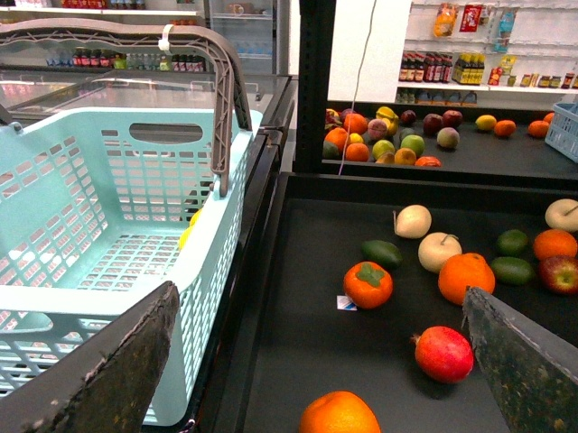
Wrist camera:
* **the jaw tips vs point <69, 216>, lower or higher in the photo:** lower
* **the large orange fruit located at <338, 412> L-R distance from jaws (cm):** right 4.8
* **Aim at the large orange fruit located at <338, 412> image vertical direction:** down
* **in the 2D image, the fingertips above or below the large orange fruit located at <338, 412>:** above
